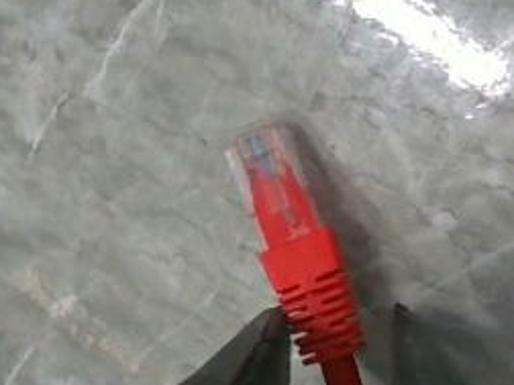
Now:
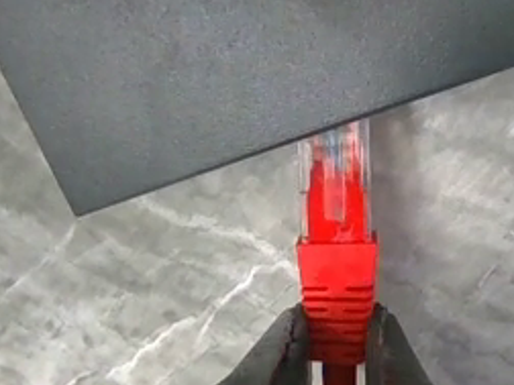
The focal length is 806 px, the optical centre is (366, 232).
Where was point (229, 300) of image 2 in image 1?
out of view
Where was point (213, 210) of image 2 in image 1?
out of view
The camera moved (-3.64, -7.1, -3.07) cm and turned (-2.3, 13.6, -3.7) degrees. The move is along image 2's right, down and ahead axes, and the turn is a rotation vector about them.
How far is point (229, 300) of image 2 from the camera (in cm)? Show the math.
In image 1: out of view, so can't triangulate
Depth by eye ≈ 16.3 cm
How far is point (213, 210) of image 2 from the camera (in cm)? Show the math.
In image 1: out of view, so can't triangulate
Depth by eye ≈ 15.6 cm
